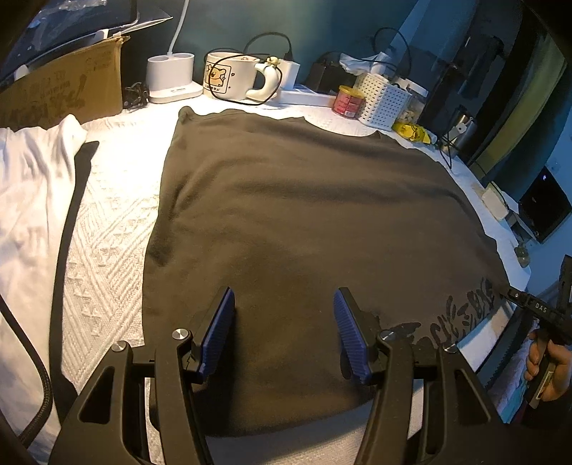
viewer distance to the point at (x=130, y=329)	10 cm
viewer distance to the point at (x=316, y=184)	22 cm
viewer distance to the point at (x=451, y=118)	44 cm
